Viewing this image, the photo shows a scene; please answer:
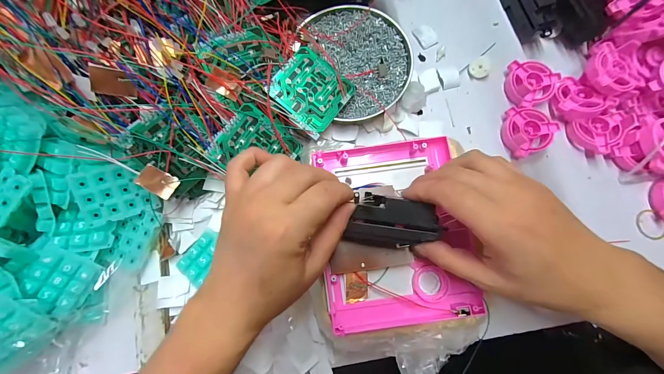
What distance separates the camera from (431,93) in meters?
0.326

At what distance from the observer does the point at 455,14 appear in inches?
13.62

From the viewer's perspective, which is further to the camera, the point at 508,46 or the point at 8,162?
the point at 508,46

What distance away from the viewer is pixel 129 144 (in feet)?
0.819

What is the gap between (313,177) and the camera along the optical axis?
7.87 inches

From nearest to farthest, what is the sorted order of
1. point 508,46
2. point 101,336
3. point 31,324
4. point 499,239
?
1. point 499,239
2. point 31,324
3. point 101,336
4. point 508,46

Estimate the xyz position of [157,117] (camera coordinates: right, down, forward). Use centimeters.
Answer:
(-15.7, -6.3, 25.7)

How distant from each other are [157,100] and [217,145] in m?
0.062

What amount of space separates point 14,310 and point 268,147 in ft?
0.768

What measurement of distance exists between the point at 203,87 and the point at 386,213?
204 mm

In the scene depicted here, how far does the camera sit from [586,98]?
0.995ft

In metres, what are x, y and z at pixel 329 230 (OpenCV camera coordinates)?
(-0.002, 0.032, 0.208)

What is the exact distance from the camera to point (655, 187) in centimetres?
29.7

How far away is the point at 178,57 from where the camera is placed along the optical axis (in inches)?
9.92

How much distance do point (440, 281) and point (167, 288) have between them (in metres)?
0.267

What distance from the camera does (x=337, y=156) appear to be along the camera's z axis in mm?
283

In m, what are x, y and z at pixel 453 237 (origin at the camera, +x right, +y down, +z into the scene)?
(0.097, 0.040, 0.229)

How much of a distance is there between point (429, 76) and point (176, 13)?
0.858 feet

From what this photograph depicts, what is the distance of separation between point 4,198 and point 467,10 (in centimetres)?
50.2

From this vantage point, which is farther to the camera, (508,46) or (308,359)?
(508,46)

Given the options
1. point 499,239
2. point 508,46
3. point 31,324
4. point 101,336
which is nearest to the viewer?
point 499,239

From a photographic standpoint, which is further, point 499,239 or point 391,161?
point 391,161

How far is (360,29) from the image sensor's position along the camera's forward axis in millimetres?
323
